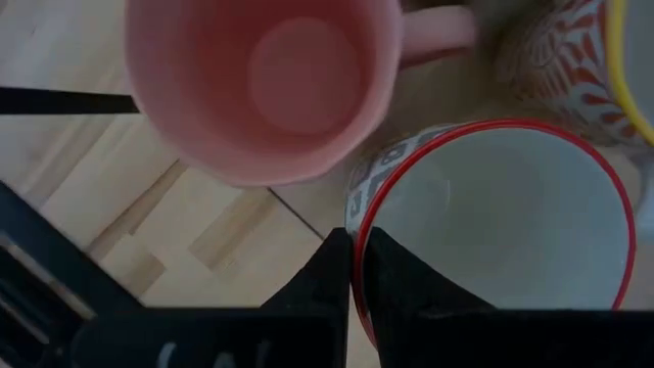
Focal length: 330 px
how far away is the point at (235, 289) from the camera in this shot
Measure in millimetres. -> ~282 millimetres.
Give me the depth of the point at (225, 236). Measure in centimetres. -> ~27.0 centimetres.
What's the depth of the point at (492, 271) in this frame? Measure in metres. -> ~0.131 metres.
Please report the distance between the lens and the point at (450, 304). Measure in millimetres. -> ~60 millimetres.
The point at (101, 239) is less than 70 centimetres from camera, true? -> Yes.
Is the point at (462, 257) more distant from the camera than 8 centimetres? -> Yes.
